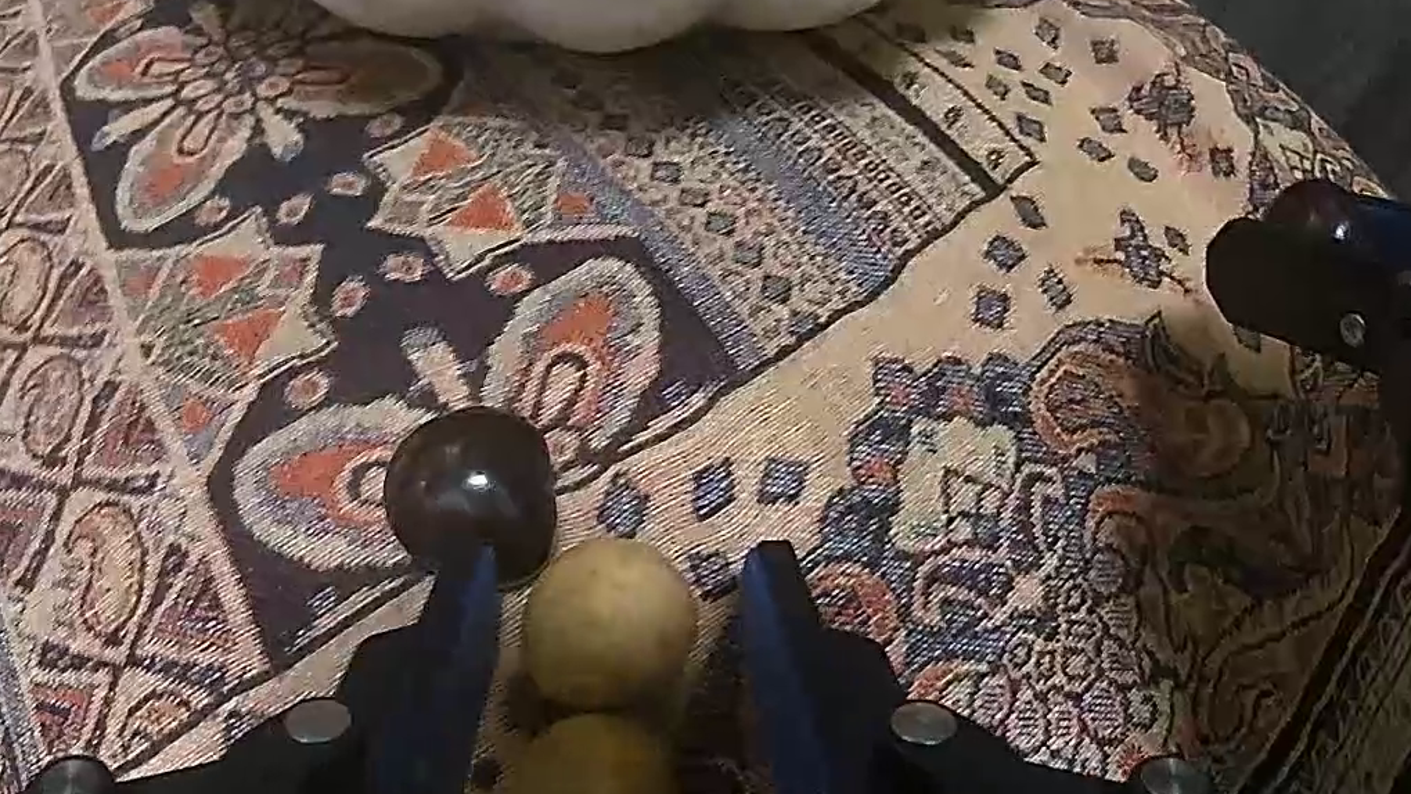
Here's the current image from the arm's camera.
To reach the patterned cloth @ [24, 352], the small speckled yellow fruit @ [609, 621] would have to move horizontally in the image, toward the left.
Vertical direction in the photo, the small speckled yellow fruit @ [609, 621] to the patterned cloth @ [24, 352]: up.
